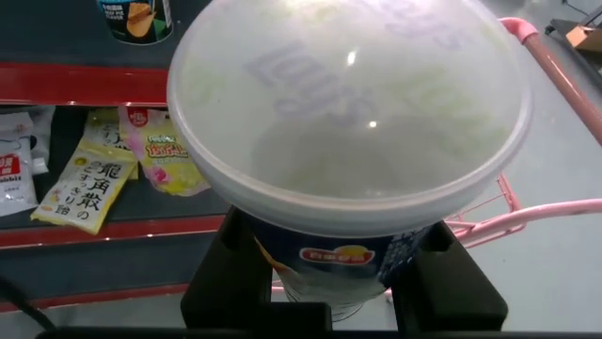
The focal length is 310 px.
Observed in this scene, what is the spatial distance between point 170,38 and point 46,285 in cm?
94.1

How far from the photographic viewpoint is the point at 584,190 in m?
1.727

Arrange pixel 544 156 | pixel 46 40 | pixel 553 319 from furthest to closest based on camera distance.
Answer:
pixel 544 156
pixel 553 319
pixel 46 40

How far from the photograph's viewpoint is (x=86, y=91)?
32.1 cm

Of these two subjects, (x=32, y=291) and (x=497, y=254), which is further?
(x=497, y=254)

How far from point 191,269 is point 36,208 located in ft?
1.548

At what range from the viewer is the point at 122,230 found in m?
0.651

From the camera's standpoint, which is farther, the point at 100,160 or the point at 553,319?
the point at 553,319

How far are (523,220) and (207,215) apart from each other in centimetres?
59.3

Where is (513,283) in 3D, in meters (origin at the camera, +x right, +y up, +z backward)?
(0.919, -0.485, -1.329)

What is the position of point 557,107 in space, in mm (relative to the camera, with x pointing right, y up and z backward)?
(1703, 417, -2036)

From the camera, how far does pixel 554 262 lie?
4.660 ft

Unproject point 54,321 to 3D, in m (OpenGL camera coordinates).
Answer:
(-0.734, -0.451, -0.931)

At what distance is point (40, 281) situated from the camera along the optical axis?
0.901 m

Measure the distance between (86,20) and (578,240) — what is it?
2.033 m

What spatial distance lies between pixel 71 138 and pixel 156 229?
0.295 m

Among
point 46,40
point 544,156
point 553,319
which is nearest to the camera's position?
point 46,40

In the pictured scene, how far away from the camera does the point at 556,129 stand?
1.934 meters

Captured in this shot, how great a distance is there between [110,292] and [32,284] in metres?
0.208

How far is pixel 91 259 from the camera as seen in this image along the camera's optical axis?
95.1cm

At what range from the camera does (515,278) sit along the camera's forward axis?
1.344 meters

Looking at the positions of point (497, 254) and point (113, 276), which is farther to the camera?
point (497, 254)

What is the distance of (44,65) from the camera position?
300 mm
